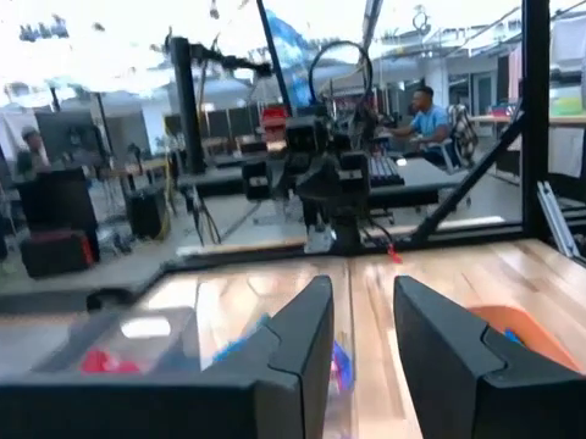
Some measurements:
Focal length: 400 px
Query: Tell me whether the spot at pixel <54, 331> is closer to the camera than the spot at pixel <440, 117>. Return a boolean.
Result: True
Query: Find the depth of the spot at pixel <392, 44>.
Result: 4.27 m.
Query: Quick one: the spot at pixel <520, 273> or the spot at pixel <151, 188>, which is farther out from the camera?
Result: The spot at pixel <151, 188>.
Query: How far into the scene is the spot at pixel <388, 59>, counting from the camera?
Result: 4.30 m.
